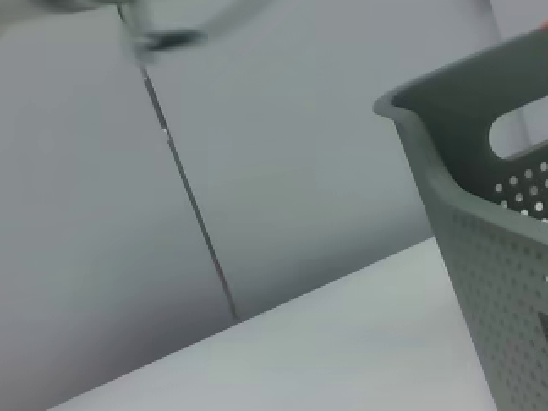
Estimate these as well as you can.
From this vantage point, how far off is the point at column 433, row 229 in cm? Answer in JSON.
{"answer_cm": 54}
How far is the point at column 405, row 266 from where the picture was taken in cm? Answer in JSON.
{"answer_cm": 87}
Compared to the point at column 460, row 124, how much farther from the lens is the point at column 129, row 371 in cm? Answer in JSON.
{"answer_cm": 36}
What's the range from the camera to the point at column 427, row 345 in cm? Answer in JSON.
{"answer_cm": 72}
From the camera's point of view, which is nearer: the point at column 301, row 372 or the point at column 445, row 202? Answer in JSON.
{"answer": "point at column 445, row 202"}
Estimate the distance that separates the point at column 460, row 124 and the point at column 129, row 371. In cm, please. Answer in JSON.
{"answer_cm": 48}
